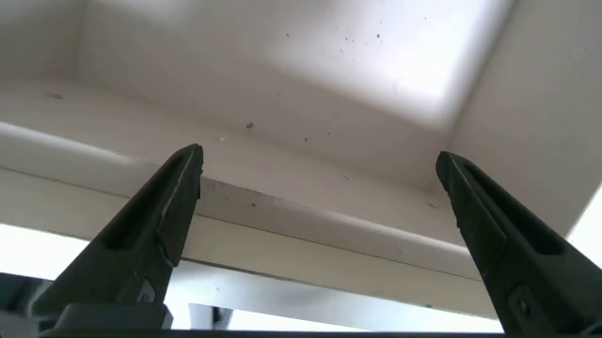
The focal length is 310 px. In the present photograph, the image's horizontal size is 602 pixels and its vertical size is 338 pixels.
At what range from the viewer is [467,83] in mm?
279

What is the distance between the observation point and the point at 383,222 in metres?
0.17

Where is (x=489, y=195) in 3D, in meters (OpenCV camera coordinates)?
(0.060, 0.008, 0.096)

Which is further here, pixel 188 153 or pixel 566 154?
pixel 566 154

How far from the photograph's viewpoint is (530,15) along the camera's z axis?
243 millimetres

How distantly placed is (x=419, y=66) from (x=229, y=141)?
0.18 meters

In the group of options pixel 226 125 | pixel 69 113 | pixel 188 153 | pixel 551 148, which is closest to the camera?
pixel 188 153

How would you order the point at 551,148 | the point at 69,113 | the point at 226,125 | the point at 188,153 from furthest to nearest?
the point at 226,125 → the point at 551,148 → the point at 69,113 → the point at 188,153

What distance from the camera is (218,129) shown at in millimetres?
248

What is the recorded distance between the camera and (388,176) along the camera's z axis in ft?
0.96

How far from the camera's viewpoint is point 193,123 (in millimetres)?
232

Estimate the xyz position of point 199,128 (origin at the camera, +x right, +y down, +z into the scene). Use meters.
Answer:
(-0.073, -0.030, 0.226)

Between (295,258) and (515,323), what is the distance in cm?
8.6

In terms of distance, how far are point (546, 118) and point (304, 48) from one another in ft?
0.60

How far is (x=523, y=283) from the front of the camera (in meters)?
0.08

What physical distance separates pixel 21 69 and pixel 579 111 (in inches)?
13.22

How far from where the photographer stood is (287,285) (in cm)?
13.0

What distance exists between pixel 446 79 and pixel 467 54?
0.03m

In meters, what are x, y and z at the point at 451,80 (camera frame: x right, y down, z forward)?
(0.138, -0.080, 0.277)

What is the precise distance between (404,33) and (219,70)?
0.16 m

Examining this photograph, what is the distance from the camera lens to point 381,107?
10.91 inches

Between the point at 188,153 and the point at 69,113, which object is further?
the point at 69,113
